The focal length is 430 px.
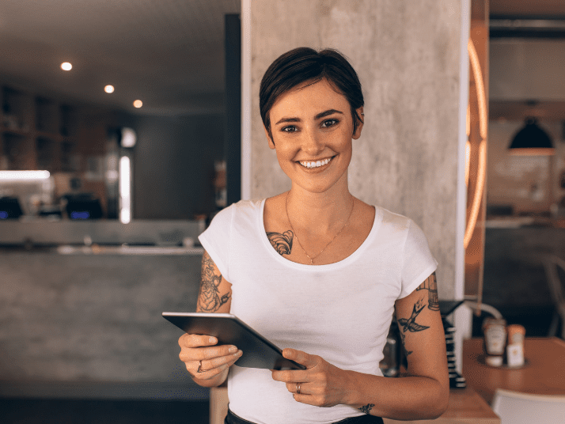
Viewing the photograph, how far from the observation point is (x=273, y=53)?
1.69 meters

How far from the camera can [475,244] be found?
6.13 ft

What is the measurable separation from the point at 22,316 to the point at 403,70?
3336mm

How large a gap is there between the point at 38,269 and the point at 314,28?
2933 mm

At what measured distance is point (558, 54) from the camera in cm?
465

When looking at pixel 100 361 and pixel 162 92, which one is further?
pixel 162 92

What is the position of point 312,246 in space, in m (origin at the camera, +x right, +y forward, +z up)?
(0.07, 1.01, -0.08)

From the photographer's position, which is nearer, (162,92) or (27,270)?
(27,270)

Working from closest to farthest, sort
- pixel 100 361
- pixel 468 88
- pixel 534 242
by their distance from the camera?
pixel 468 88, pixel 100 361, pixel 534 242

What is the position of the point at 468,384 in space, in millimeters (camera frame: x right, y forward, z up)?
(724, 1687, -676)

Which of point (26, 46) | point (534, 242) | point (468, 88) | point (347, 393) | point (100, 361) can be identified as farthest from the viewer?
point (534, 242)

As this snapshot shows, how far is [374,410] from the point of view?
3.10 ft

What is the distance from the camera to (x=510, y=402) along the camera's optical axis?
139cm

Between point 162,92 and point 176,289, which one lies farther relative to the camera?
point 162,92

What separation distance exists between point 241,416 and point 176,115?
3.90 m

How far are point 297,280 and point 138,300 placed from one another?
2755 mm

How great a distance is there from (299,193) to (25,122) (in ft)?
15.6

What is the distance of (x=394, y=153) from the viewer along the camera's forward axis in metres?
1.76

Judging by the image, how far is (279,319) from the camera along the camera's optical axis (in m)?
0.95

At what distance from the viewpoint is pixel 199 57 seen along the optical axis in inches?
161

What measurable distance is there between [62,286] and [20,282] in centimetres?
34

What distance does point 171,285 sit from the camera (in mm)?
3380

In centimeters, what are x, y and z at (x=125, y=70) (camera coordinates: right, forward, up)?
(-163, 439, 147)
